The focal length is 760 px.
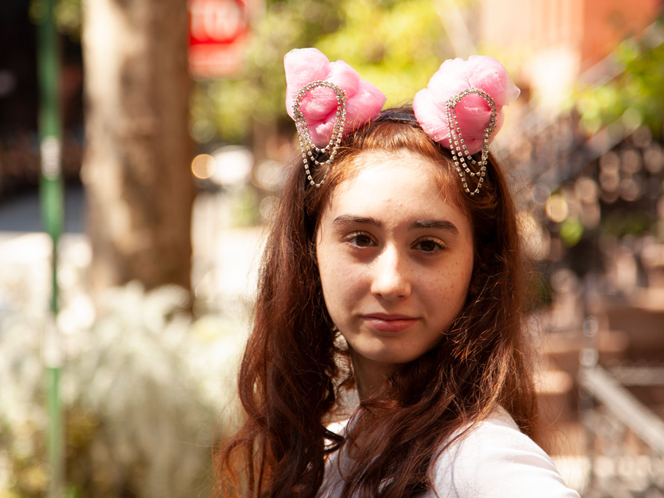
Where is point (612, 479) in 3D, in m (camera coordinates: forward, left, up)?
(4.23, -1.55, -1.27)

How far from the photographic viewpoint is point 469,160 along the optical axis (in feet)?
4.64

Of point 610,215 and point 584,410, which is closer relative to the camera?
point 584,410

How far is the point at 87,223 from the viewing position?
188 inches

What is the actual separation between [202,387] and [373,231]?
2.79 m

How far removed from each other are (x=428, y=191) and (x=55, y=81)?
94.6 inches

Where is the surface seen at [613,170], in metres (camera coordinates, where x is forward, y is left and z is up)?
(6.82, -2.50, 0.70)

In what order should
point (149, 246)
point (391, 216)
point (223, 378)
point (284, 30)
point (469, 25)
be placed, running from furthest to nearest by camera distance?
point (469, 25)
point (284, 30)
point (149, 246)
point (223, 378)
point (391, 216)

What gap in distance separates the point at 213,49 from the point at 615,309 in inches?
183

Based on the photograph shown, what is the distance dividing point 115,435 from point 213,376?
1.94 feet

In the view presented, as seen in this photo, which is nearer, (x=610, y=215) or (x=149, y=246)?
(x=149, y=246)

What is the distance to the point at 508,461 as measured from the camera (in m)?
1.15

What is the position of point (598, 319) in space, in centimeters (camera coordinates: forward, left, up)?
(641, -223, -59)

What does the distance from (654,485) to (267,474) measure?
262 cm

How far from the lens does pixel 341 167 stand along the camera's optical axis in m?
1.41

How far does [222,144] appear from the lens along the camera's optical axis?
61390 mm

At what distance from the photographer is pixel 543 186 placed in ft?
22.3

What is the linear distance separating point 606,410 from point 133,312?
275 centimetres

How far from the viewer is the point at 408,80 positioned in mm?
10593

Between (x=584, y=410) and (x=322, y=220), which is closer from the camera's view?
(x=322, y=220)

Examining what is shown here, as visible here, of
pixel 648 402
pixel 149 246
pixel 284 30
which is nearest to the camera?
pixel 149 246

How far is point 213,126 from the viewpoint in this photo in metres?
29.0

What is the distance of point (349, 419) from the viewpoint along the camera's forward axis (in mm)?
1483
